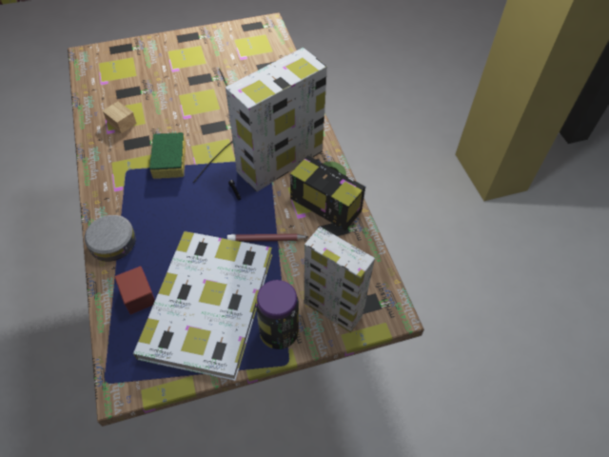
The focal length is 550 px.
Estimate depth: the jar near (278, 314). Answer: 80.3 centimetres
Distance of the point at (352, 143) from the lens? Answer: 238.0 centimetres
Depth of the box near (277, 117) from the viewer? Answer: 98.0 centimetres
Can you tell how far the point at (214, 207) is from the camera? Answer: 107.1 centimetres
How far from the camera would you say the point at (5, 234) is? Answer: 208.8 centimetres
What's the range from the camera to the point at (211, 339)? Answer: 88.6 centimetres
